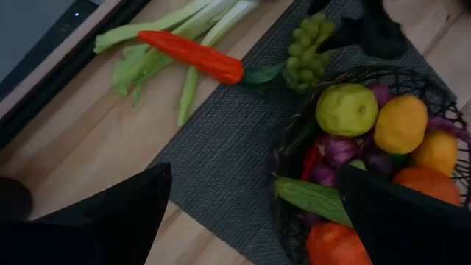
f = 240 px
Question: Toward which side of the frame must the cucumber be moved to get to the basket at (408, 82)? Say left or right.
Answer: Right

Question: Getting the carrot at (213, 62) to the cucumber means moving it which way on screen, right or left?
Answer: Right

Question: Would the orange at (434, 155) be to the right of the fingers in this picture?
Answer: Yes

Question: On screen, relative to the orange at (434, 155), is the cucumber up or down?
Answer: Down

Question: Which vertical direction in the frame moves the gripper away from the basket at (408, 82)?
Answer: Down

